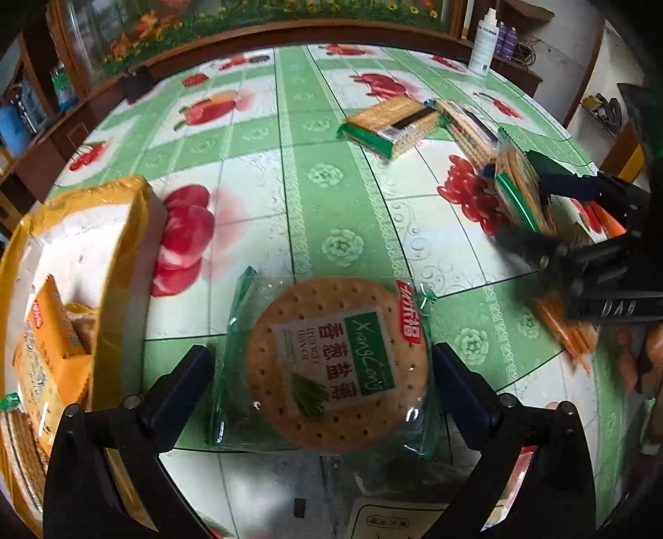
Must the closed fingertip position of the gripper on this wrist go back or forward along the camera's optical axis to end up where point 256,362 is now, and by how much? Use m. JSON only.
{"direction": "back", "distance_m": 0.036}

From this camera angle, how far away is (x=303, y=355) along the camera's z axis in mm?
94

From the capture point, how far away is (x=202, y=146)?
19.0 centimetres

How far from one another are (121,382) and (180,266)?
7.6 centimetres

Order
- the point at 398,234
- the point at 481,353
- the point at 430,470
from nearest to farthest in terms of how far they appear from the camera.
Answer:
the point at 430,470
the point at 481,353
the point at 398,234

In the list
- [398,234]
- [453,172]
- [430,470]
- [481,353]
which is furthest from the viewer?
[453,172]

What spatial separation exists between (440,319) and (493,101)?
15.32 inches

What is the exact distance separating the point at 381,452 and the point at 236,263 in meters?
0.12

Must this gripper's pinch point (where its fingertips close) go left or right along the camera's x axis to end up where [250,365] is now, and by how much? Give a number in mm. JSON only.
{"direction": "left", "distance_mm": 27}

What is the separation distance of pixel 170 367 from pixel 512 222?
0.784 feet

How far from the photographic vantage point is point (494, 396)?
63mm

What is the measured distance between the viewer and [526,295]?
121 millimetres

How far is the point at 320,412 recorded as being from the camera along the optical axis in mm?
84

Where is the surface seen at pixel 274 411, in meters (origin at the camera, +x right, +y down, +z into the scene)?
(-0.017, 0.053, 0.085)

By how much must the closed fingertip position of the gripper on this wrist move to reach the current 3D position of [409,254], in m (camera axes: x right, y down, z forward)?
(0.051, -0.044, 0.006)

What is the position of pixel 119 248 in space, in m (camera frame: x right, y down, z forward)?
(-0.098, -0.011, 0.097)

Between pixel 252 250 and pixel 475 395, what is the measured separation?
0.418 ft

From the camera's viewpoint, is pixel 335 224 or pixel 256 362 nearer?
pixel 256 362

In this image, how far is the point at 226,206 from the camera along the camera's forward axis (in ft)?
0.51

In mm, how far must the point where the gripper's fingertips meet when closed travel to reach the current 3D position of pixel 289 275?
36

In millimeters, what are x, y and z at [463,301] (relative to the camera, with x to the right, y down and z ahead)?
(79, 16, 123)

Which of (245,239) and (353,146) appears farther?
(353,146)

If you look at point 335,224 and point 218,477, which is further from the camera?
point 335,224

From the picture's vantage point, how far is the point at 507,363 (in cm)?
10.5

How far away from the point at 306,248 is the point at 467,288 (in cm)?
9.4

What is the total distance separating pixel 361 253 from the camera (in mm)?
137

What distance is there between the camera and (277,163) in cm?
17.2
